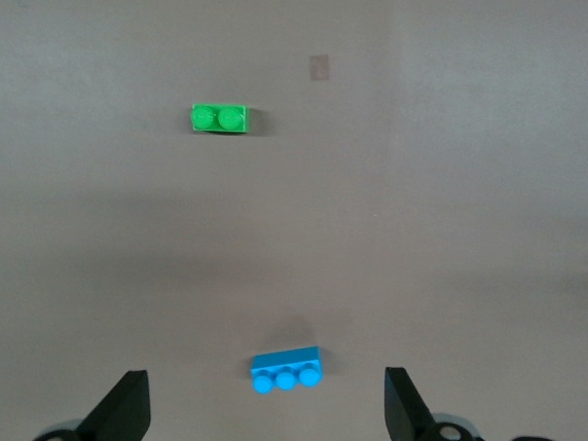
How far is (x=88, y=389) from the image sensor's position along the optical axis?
1.946 ft

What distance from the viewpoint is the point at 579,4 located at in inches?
18.59

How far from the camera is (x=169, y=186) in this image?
1.736 feet

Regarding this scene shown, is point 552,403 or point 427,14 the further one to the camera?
point 552,403

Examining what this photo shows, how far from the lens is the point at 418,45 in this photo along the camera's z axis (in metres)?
0.487

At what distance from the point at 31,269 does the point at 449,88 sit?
614 mm

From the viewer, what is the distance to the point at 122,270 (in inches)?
21.81

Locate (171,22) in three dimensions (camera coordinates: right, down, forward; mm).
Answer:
(-151, -244, 489)

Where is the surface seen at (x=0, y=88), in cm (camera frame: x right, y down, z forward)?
(-37.7, -16.9, 50.9)

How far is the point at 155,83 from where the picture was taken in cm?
50.4

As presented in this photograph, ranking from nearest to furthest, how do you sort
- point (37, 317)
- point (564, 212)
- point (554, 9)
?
point (554, 9)
point (564, 212)
point (37, 317)

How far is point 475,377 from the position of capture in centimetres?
57.1

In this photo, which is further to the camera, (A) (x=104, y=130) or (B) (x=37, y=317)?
(B) (x=37, y=317)

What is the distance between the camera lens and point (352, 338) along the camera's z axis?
0.564 metres

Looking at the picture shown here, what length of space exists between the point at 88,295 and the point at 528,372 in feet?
2.102

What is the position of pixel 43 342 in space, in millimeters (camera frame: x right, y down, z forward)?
(-369, 180, 579)

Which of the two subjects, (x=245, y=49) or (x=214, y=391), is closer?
(x=245, y=49)

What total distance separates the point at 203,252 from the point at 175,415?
0.867 feet

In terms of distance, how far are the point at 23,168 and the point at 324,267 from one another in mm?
425

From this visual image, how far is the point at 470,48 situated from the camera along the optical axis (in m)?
0.486

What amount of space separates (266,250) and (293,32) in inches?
10.97

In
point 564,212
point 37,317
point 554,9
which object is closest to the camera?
point 554,9

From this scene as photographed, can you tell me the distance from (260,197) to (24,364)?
1.439 feet
